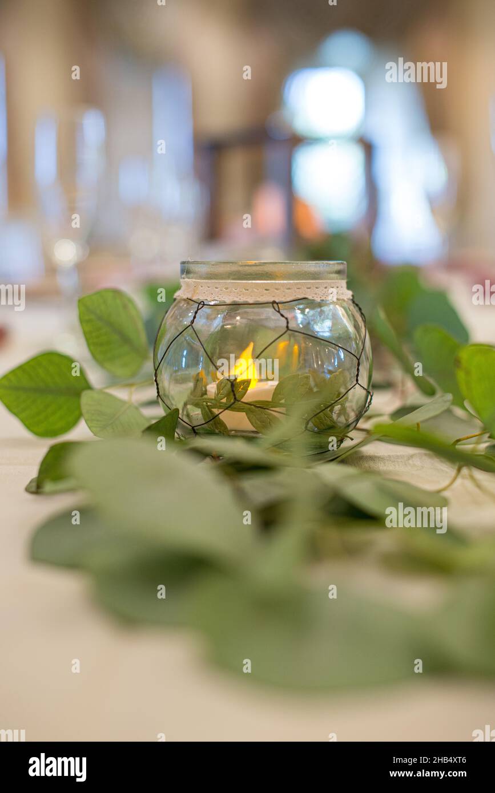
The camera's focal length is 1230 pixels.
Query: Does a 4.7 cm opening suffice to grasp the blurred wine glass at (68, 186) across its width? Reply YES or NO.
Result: NO
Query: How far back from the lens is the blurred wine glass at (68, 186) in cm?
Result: ~117.0 cm
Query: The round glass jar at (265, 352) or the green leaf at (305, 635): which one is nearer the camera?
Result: The green leaf
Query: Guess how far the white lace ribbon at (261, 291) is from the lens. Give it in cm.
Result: ~55.9 cm
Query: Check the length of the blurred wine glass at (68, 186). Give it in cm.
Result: ~18.1 cm
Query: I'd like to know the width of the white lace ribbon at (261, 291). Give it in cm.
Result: ~0.9 cm
